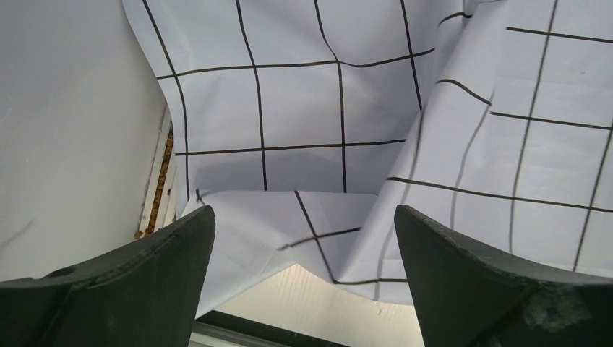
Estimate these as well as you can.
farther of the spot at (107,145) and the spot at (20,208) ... spot at (107,145)
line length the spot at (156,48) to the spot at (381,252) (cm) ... 27.5
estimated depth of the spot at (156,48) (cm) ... 29.1
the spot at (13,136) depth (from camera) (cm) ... 19.7
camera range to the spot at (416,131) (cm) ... 24.3
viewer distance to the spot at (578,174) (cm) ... 31.8
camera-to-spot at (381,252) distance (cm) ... 24.6
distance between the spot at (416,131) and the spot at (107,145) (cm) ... 27.5
